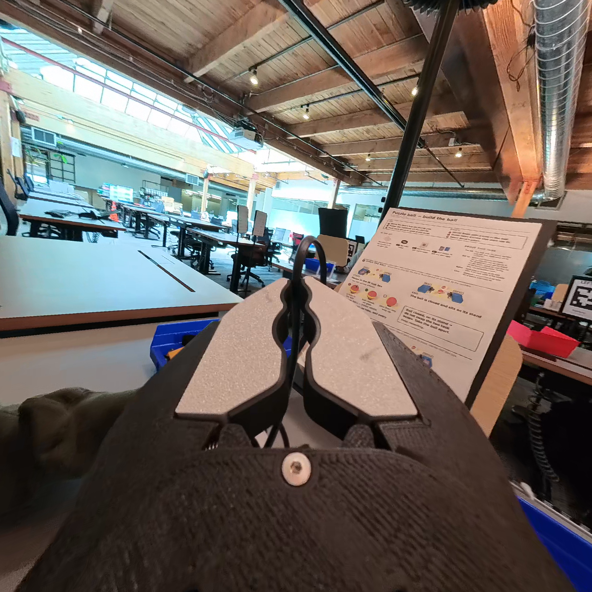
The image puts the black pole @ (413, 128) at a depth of 0.78 m.
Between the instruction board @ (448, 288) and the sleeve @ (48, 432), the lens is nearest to the sleeve.
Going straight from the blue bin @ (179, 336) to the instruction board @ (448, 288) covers 0.59 m.
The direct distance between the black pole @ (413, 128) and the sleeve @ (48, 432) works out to 1.06 m.
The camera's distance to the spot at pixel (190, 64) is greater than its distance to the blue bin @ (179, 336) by 3.50 m.
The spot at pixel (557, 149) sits 3.11 m from the camera.
